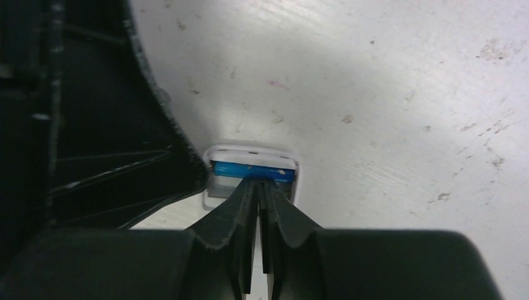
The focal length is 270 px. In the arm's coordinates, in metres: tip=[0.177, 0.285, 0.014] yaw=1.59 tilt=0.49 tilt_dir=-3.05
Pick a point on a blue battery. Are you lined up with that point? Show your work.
Blue battery: pixel (236, 170)
Where the gripper would land: (257, 182)
Gap right in the picture ≈ -0.012 m
Gap up in the picture ≈ 0.007 m
Picture right, in the arm's axes = (cos(yaw), sin(yaw)) = (cos(1.59), sin(1.59)) = (-0.019, 1.000)
Picture up, in the arm's axes = (-sin(yaw), cos(yaw)) = (-1.000, -0.019)
Move = gap right × picture right + gap up × picture up = -0.012 × (-0.019, 1.000) + 0.007 × (-1.000, -0.019) = (-0.007, -0.012) m
New position = tip + move = (0.177, 0.285) + (-0.007, -0.012) = (0.170, 0.273) m
Distance to move = √((-0.007)² + (-0.012)²) = 0.014 m
Lined up (within 0.02 m)? 0.014 < 0.02, so yes
